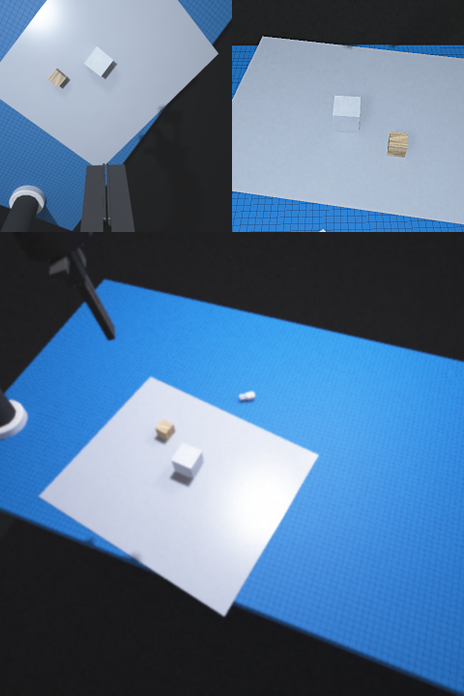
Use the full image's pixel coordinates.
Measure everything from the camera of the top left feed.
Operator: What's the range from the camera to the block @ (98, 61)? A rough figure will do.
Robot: ~15 inches.
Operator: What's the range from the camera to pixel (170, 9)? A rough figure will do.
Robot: ~16 inches.
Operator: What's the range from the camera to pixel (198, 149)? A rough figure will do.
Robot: ~58 inches.
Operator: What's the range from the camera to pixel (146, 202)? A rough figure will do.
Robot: ~62 inches.
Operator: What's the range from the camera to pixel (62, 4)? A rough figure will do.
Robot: ~15 inches.
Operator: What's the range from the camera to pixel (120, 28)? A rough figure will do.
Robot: ~16 inches.
